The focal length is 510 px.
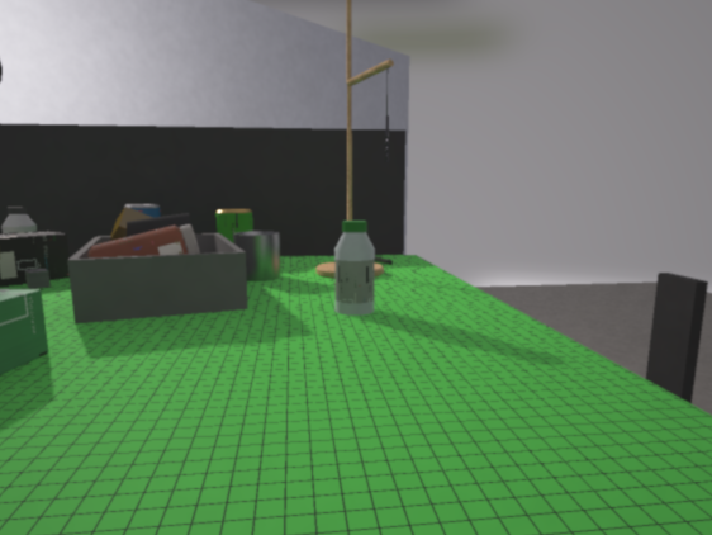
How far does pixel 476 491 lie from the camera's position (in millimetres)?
261

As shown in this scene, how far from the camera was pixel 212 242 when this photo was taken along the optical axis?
92.1 cm

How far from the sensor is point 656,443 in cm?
31.1

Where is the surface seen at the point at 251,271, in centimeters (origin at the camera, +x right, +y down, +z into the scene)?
(-17.5, 0.9, 85.9)

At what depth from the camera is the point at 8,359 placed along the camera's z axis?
0.438 m

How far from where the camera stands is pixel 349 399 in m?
0.378

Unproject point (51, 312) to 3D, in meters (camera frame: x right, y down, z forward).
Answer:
(-0.387, 0.059, 0.650)

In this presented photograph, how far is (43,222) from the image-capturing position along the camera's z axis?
1276 millimetres

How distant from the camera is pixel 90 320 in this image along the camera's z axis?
0.600m

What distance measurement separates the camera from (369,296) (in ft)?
2.089

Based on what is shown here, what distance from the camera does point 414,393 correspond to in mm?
389
